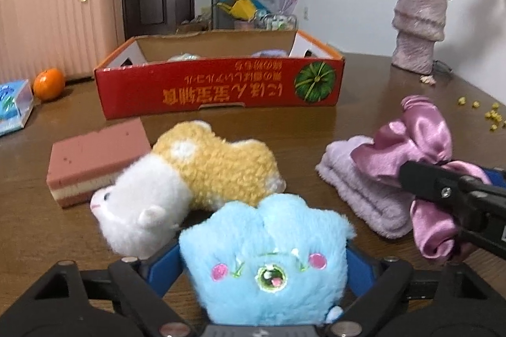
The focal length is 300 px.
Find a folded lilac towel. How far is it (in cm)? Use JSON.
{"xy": [358, 188], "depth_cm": 21.7}
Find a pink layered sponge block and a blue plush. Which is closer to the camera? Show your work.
Pink layered sponge block: pixel (95, 157), depth ≈ 22.8 cm
Blue plush: pixel (264, 256), depth ≈ 12.0 cm
Compare the depths: 12.0 < 22.8
Closer: blue plush
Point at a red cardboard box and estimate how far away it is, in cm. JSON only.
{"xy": [220, 88], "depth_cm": 35.9}
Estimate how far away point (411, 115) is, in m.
0.17
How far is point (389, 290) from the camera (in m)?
0.08
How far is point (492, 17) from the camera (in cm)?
51.1
